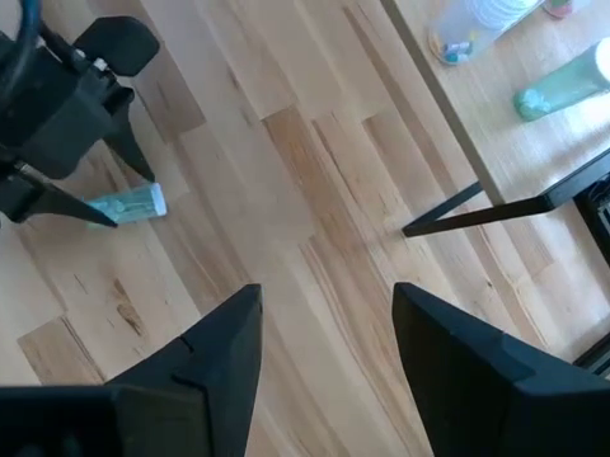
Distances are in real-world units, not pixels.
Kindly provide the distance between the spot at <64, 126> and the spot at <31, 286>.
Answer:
18.7 cm
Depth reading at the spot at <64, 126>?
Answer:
19.7 cm
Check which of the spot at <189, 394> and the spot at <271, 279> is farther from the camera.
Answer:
the spot at <271, 279>
